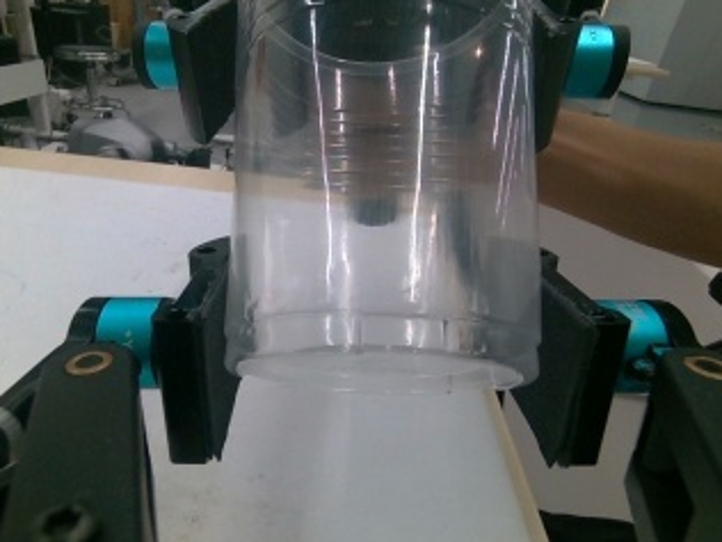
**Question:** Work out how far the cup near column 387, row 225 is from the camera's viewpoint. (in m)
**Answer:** 0.079 metres

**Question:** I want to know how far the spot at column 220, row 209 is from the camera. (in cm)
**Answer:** 48.2 centimetres

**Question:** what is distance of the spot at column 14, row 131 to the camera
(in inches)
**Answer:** 90.1 inches

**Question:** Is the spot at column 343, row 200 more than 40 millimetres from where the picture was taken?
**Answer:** Yes

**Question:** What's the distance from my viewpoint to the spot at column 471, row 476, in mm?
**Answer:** 251 millimetres

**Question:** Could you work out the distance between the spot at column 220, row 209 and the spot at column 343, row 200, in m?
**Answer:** 0.428 metres

